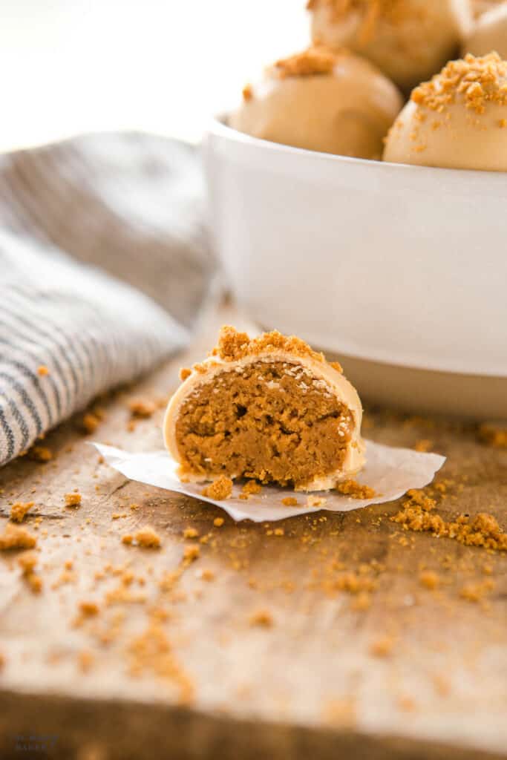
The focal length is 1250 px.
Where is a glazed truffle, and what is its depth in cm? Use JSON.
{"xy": [265, 415], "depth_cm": 22.7}
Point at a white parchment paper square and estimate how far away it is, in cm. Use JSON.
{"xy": [269, 502], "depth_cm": 22.4}
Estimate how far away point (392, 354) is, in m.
0.247
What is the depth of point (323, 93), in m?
0.248
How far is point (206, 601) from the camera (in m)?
0.196
